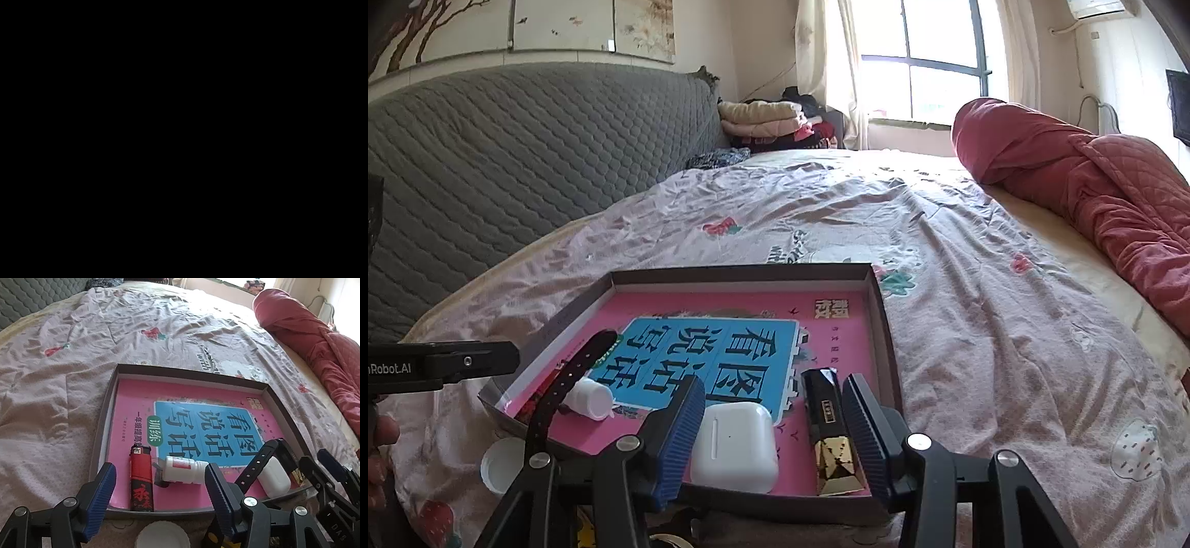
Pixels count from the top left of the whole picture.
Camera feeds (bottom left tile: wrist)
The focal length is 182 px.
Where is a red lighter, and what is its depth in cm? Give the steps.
Position in the image: (140, 479)
Edges: (130, 478), (152, 477)
Size in the image = sqrt((152 - 130)**2 + (478 - 477)**2) = 22 px
Actual size ~ 2.3 cm
Distance from the camera = focal length * actual size / size in the image = 182 * 2.3 / 22 = 19.0 cm
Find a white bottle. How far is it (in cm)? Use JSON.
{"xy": [185, 470], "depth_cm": 17.8}
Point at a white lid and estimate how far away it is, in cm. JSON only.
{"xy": [163, 545], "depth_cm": 13.6}
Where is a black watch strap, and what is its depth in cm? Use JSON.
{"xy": [259, 464], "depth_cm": 13.9}
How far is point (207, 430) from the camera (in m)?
0.252
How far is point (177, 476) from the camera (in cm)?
17.9
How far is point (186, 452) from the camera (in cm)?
22.3
